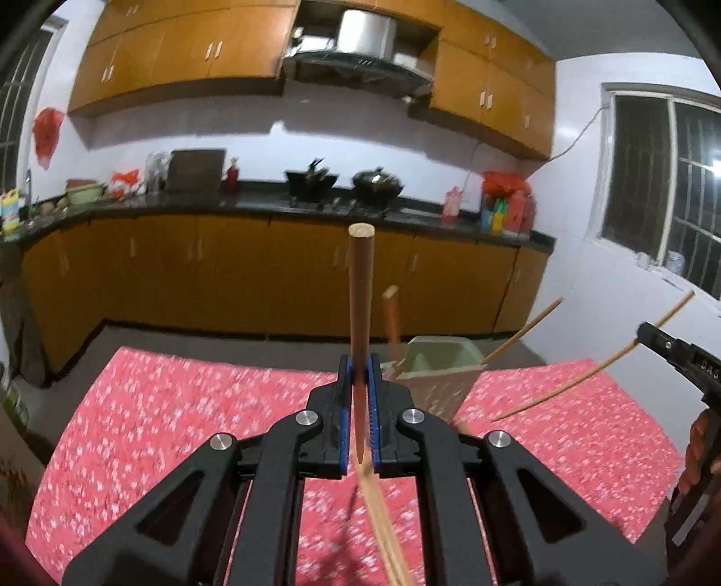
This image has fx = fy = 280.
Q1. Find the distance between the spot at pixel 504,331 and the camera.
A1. Approximately 77.6 in.

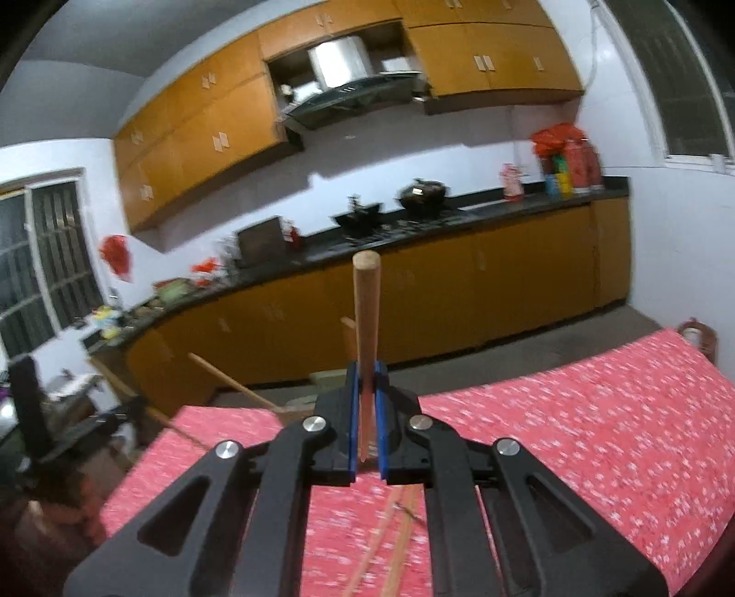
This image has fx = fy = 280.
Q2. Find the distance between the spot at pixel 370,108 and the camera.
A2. Approximately 61.8 in.

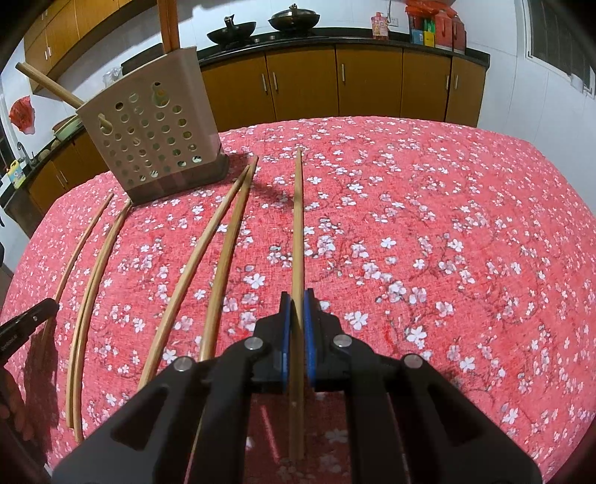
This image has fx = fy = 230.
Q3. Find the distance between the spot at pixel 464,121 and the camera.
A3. Approximately 47.5 in.

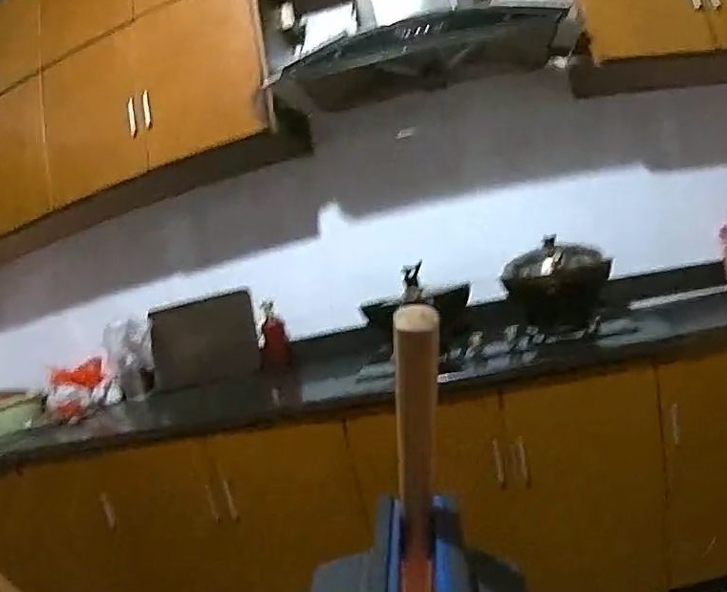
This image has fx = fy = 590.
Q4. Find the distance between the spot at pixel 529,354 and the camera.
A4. Approximately 53.5 in.

